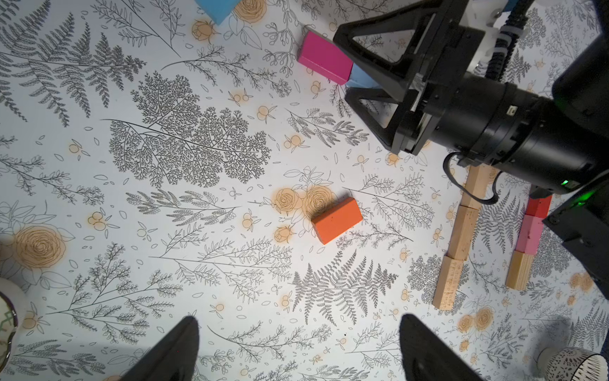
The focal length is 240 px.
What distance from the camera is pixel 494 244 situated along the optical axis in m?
0.402

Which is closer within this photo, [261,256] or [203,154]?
[203,154]

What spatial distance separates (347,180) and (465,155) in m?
0.132

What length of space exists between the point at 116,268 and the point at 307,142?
0.787 ft

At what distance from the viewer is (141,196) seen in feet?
0.771

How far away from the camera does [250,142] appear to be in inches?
10.32

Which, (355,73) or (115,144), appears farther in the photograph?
(355,73)

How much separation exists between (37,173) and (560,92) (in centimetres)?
41.4

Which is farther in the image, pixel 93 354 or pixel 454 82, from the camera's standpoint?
pixel 93 354

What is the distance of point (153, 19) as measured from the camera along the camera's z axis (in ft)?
0.727

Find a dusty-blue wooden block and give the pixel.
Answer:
(360, 78)

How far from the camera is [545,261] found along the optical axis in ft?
1.470

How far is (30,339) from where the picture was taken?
219 millimetres

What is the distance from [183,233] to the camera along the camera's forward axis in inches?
9.90

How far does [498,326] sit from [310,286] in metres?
0.371

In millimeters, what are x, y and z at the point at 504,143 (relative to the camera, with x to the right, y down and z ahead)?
(147, -32, 179)

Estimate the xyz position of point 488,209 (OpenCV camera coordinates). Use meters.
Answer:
(0.292, 0.029, 0.387)

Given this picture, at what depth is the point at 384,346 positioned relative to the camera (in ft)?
1.167

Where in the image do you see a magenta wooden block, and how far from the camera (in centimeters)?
(324, 58), 26.2 centimeters
